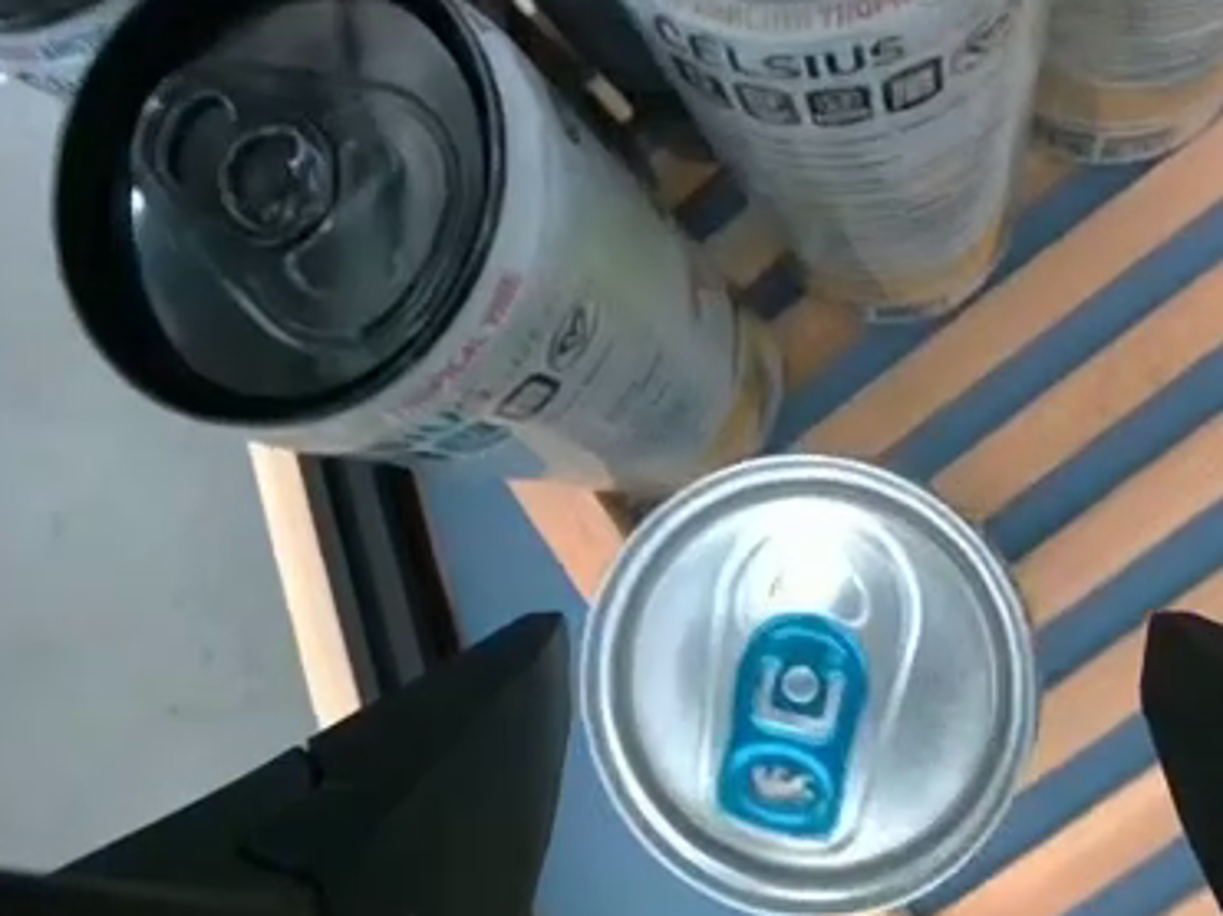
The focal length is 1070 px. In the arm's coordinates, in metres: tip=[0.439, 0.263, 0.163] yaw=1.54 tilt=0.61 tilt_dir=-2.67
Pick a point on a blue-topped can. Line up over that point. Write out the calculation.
Blue-topped can: at (809, 690)
Where the gripper would land: (890, 659)
Error right in the picture ≈ -0.009 m
Error up in the picture ≈ -0.004 m
Picture right, in the arm's axes = (cos(yaw), sin(yaw)) = (cos(1.54), sin(1.54)) = (0.031, 1.000)
Picture up, in the arm's axes = (-sin(yaw), cos(yaw)) = (-1.000, 0.031)
Move = error right × picture right + error up × picture up = -0.009 × (0.031, 1.000) + (-0.004) × (-1.000, 0.031) = (0.004, -0.009) m
New position = tip + move = (0.439, 0.263) + (0.004, -0.009) = (0.443, 0.254) m
Length of the move = √(0.004² + (-0.009)²) = 0.010 m
Already lined up (within 0.02 m)? 0.010 < 0.02, so yes
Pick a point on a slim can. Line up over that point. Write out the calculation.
Slim can: at (377, 278)
Where the gripper would land: (890, 659)
Error right in the picture ≈ -0.050 m
Error up in the picture ≈ 0.041 m
Picture right, in the arm's axes = (cos(yaw), sin(yaw)) = (cos(1.54), sin(1.54)) = (0.031, 1.000)
Picture up, in the arm's axes = (-sin(yaw), cos(yaw)) = (-1.000, 0.031)
Move = error right × picture right + error up × picture up = -0.050 × (0.031, 1.000) + 0.041 × (-1.000, 0.031) = (-0.043, -0.049) m
New position = tip + move = (0.439, 0.263) + (-0.043, -0.049) = (0.396, 0.214) m
Length of the move = √((-0.043)² + (-0.049)²) = 0.065 m
Already lined up (within 0.02 m)? 0.065 ≥ 0.02, so no
